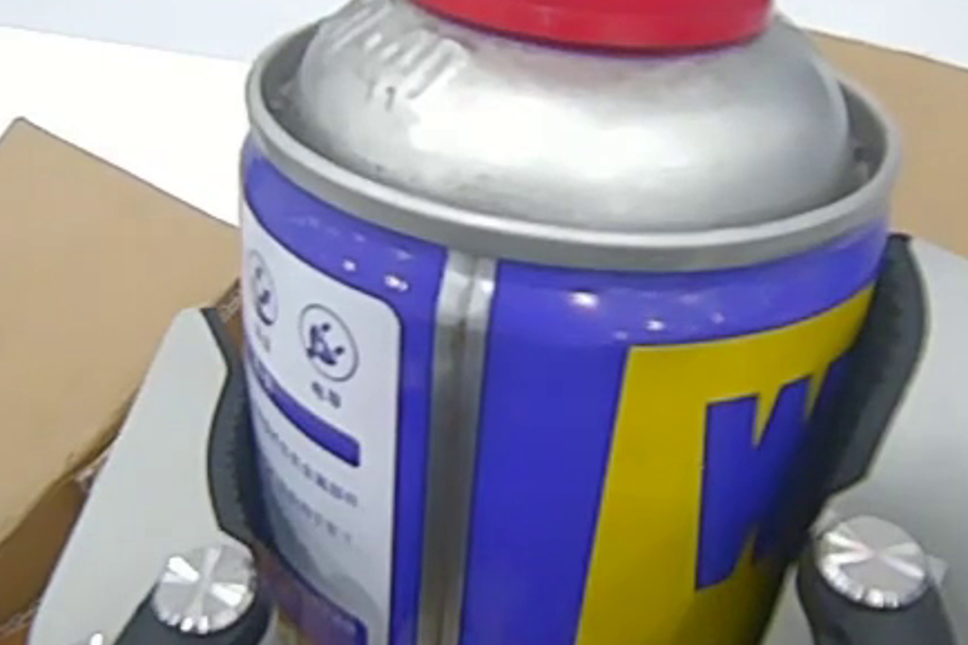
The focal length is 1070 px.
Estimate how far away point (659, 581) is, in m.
0.096
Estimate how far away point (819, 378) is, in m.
0.094
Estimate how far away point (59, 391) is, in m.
0.309
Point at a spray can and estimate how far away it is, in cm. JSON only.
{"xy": [563, 217], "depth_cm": 8.3}
